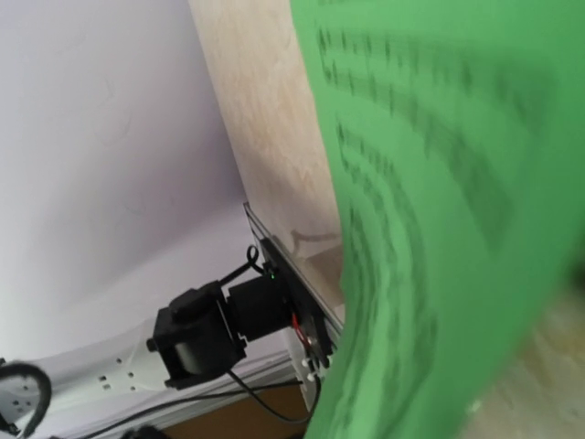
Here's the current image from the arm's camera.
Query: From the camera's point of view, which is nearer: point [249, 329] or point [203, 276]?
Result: Point [249, 329].
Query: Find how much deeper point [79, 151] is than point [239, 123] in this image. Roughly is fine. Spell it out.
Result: Ten centimetres.
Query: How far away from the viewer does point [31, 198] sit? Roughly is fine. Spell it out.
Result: Sixty centimetres.
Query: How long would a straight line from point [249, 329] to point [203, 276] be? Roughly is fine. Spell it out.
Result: Twenty-four centimetres.
